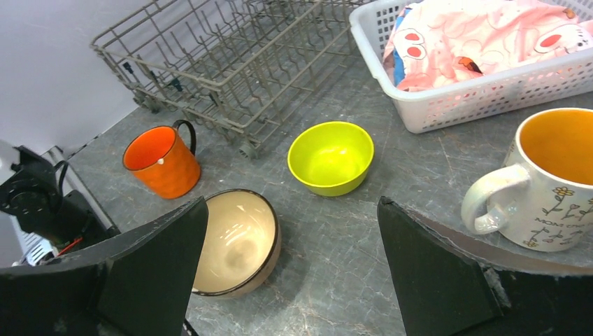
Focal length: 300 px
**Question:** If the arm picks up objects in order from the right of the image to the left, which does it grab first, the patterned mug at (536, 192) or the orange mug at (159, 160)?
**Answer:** the patterned mug

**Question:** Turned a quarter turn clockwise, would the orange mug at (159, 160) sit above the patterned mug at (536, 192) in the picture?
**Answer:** yes

